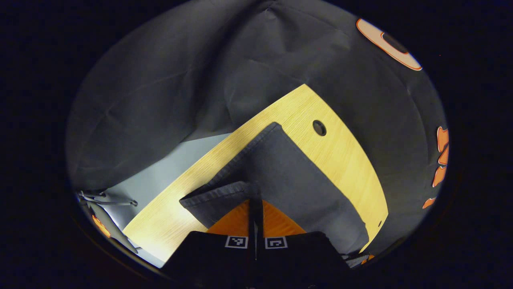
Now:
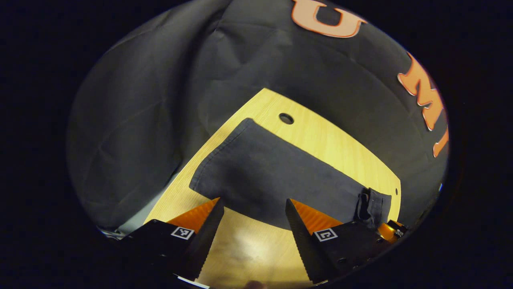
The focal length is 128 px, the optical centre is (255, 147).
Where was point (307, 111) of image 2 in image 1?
[340, 124]
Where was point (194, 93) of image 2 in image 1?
[224, 69]
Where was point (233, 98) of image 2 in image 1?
[265, 84]
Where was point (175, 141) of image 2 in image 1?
[191, 112]
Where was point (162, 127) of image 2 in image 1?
[180, 96]
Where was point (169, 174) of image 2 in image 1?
[177, 141]
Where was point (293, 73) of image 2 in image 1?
[341, 76]
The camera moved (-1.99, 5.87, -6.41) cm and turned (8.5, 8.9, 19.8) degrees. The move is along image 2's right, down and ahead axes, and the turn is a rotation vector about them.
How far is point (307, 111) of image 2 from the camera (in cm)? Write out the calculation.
Same point in image 1: (340, 124)
Lens distortion: too large to triangulate
Depth ≈ 50.0 cm
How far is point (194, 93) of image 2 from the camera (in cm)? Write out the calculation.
Same point in image 1: (224, 69)
Lens distortion: too large to triangulate
Depth ≈ 51.8 cm
